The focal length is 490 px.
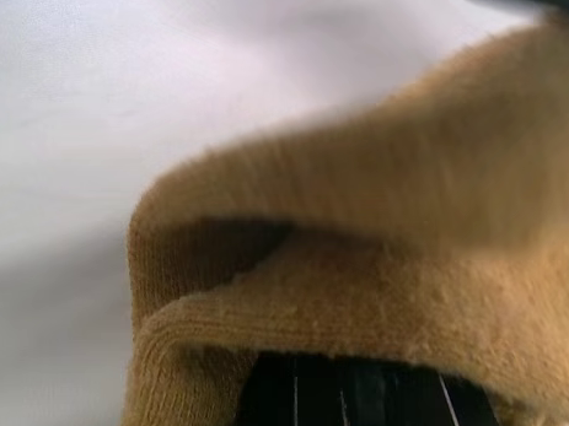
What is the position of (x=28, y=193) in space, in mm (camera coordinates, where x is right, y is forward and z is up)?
(-53, 100, 4)

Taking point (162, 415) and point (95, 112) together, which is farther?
point (95, 112)

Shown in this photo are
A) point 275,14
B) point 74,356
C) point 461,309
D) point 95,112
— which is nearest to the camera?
point 461,309

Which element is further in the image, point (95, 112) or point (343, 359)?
point (95, 112)

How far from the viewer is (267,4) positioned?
0.150 meters

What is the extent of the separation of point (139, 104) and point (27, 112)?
0.025m

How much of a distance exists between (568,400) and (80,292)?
8.0 centimetres

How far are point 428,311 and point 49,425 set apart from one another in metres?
0.063

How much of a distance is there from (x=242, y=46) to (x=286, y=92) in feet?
0.064

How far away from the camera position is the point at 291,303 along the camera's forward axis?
2.40 inches

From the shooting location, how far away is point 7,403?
78mm

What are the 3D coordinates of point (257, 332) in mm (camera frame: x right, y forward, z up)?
(-3, 61, -15)

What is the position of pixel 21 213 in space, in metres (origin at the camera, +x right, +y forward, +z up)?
(-0.053, 0.098, 0.000)

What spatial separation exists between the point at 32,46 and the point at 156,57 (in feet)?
0.096

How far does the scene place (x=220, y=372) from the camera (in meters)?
0.065

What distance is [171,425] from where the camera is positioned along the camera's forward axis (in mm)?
65

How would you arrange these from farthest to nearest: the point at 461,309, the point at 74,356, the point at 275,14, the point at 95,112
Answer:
the point at 275,14 > the point at 95,112 > the point at 74,356 > the point at 461,309

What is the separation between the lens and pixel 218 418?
0.065 meters

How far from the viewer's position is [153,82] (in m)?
0.124

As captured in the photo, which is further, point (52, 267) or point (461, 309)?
point (52, 267)

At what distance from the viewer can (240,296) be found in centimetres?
6.4

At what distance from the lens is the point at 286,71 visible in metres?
0.137
